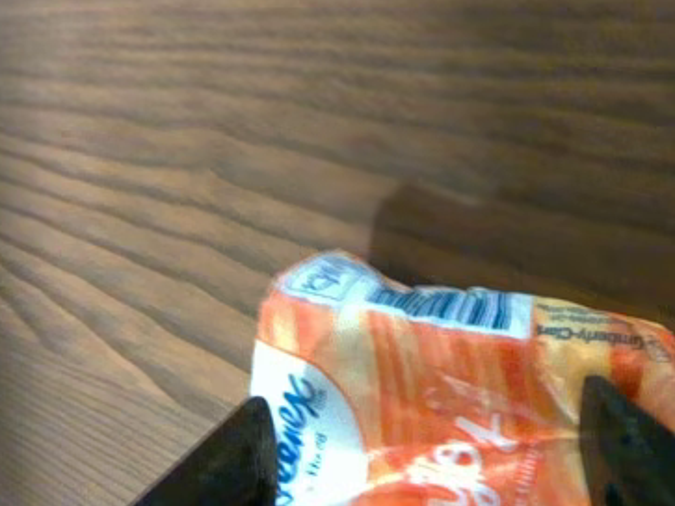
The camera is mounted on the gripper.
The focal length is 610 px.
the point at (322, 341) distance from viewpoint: 0.107 meters.
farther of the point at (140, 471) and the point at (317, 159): The point at (140, 471).
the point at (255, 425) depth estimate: 0.086 meters.
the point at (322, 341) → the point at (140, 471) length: 0.124 meters.
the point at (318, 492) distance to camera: 0.109 meters.
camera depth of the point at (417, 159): 0.127 meters.
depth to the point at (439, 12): 0.120 meters.
